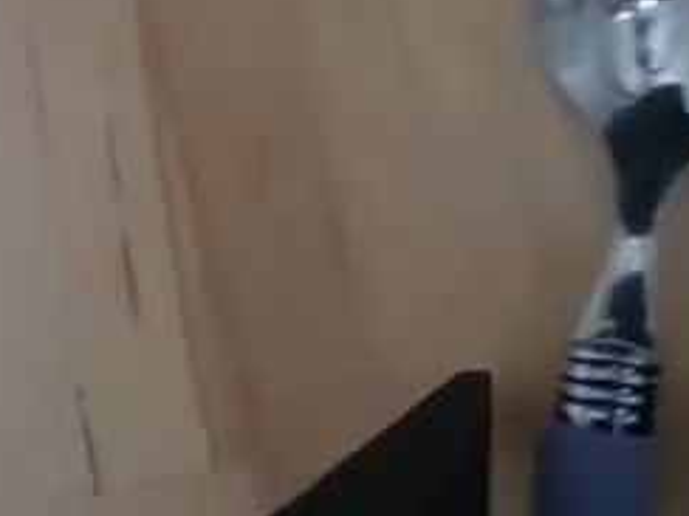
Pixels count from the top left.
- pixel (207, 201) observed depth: 5in.
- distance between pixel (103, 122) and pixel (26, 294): 1in.
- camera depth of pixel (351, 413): 4in.
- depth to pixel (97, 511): 5in.
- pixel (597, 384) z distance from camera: 4in.
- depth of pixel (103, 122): 5in.
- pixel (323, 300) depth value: 4in.
